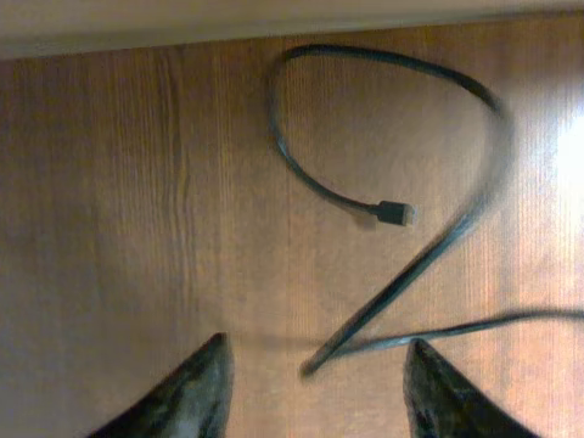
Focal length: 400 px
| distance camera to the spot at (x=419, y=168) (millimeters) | 284 |
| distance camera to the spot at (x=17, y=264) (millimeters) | 375 |
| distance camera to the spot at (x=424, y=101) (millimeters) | 279 |
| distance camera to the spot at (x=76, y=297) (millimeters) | 364 |
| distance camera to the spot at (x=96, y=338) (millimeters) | 363 |
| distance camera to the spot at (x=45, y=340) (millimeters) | 376 |
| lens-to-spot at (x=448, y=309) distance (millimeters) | 289 |
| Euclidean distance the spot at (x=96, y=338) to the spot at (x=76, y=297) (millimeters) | 41 |
